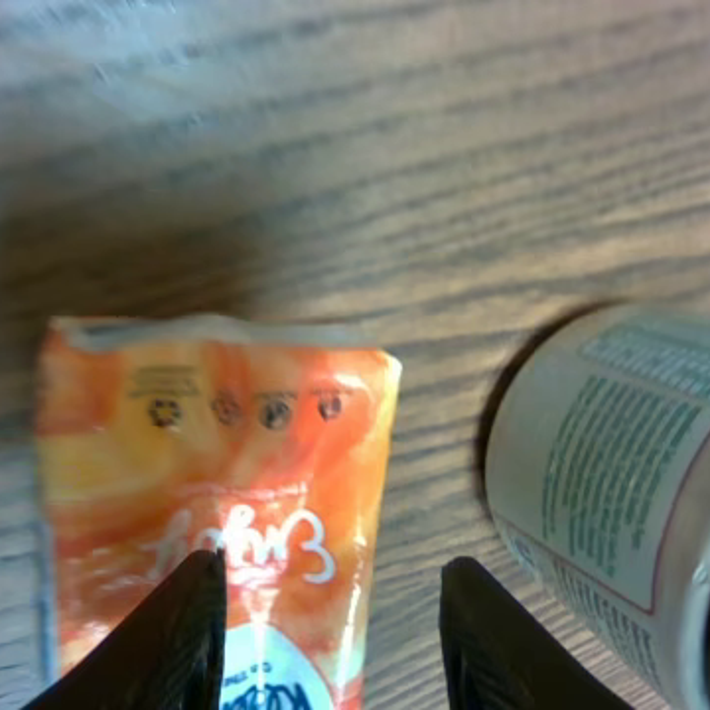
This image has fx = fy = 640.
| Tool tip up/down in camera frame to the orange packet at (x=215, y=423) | Up. |
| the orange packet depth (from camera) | 9 centimeters. |
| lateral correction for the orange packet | Left. |
